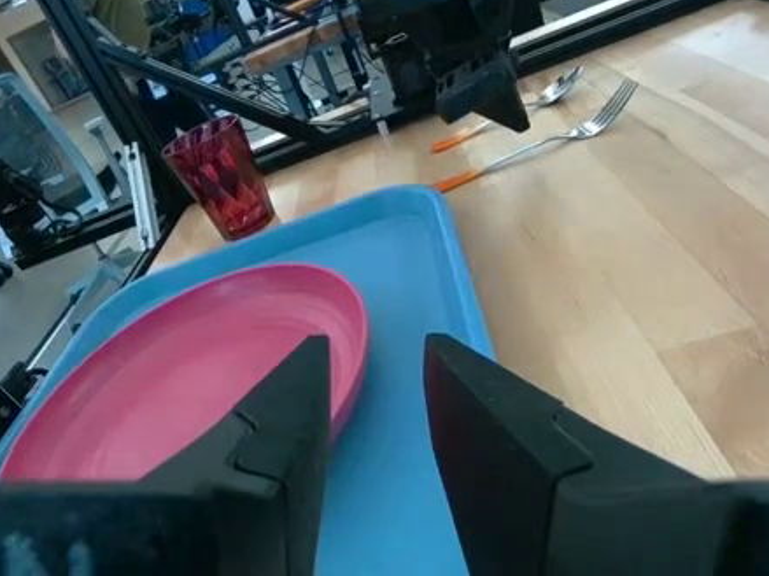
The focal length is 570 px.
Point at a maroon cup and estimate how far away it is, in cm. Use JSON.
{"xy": [207, 154], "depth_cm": 58.4}
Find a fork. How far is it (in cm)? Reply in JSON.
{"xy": [589, 128], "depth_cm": 50.3}
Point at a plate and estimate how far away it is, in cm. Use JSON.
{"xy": [169, 375], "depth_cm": 42.0}
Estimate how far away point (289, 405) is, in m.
0.07
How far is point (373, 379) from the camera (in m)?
0.35
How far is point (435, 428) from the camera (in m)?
0.10
